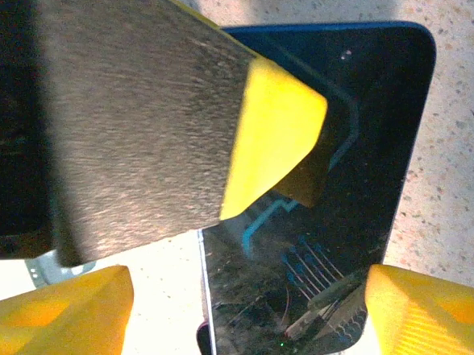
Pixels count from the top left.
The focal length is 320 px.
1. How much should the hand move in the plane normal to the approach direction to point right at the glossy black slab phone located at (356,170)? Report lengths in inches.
It's 1.1 inches right and 1.3 inches up.
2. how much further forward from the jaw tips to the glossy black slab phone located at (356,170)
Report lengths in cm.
0.8 centimeters along the approach axis.
